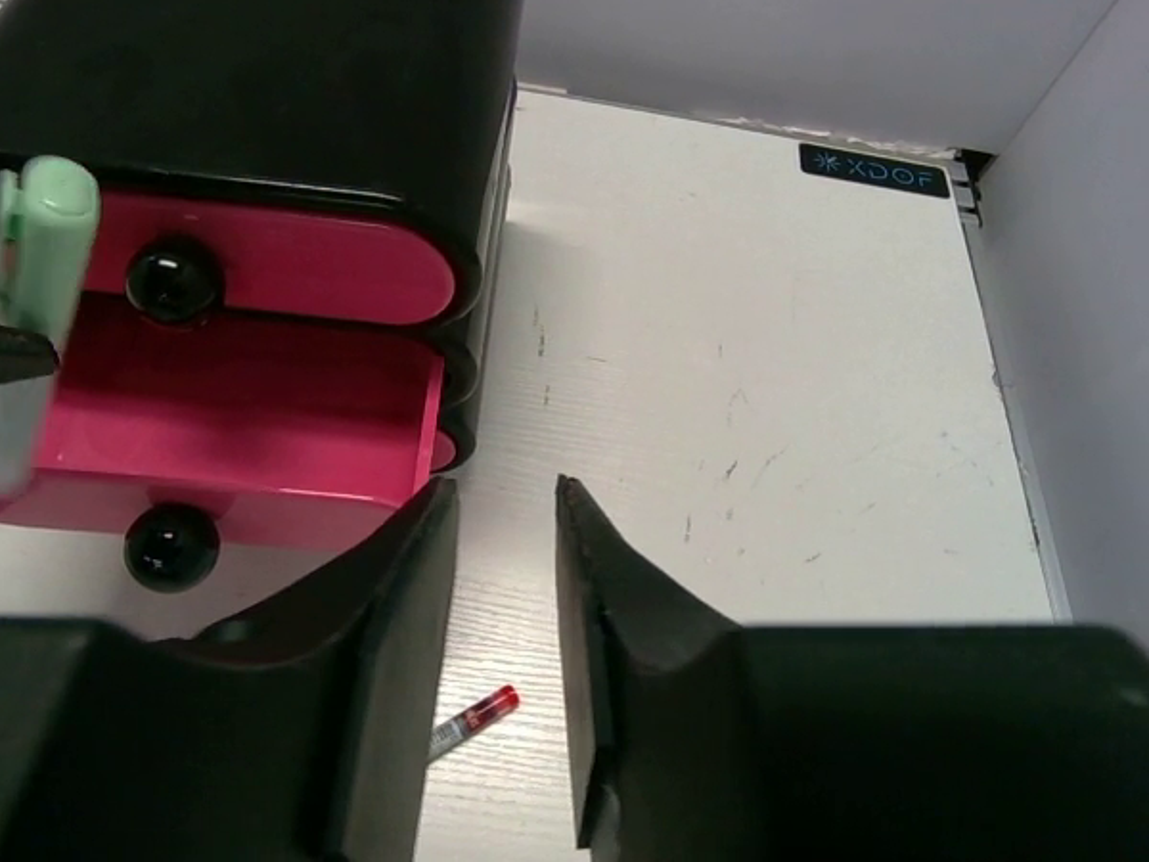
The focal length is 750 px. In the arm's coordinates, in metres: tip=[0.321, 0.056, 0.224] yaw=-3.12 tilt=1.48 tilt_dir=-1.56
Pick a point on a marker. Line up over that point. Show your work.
Marker: pixel (500, 703)
Going straight down, the gripper lands at: (485, 719)
Error right in the picture ≈ 0.007 m
Error up in the picture ≈ 0.007 m
Picture right, in the arm's axes = (cos(yaw), sin(yaw)) = (cos(-3.12), sin(-3.12)) = (-1.000, -0.022)
Picture up, in the arm's axes = (-sin(yaw), cos(yaw)) = (0.022, -1.000)
Move = error right * picture right + error up * picture up = 0.007 * (-1.000, -0.022) + 0.007 * (0.022, -1.000) = (-0.007, -0.007) m
Goal = tip + move = (0.321, 0.056) + (-0.007, -0.007) = (0.314, 0.049) m
Distance to move = sqrt((-0.007)^2 + (-0.007)^2) = 0.010 m
Lined up to begin with (within 0.02 m)? 0.010 < 0.02, so yes
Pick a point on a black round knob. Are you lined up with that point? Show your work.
Black round knob: pixel (173, 544)
Going straight down, the gripper lands at: (485, 719)
Error right in the picture ≈ -0.108 m
Error up in the picture ≈ 0.033 m
Picture right, in the arm's axes = (cos(yaw), sin(yaw)) = (cos(-3.12), sin(-3.12)) = (-1.000, -0.022)
Picture up, in the arm's axes = (-sin(yaw), cos(yaw)) = (0.022, -1.000)
Move = error right * picture right + error up * picture up = -0.108 * (-1.000, -0.022) + 0.033 * (0.022, -1.000) = (0.109, -0.031) m
Goal = tip + move = (0.321, 0.056) + (0.109, -0.031) = (0.430, 0.025) m
Distance to move = sqrt(0.109^2 + (-0.031)^2) = 0.113 m
Lined up (within 0.02 m)? 0.113 >= 0.02, so no
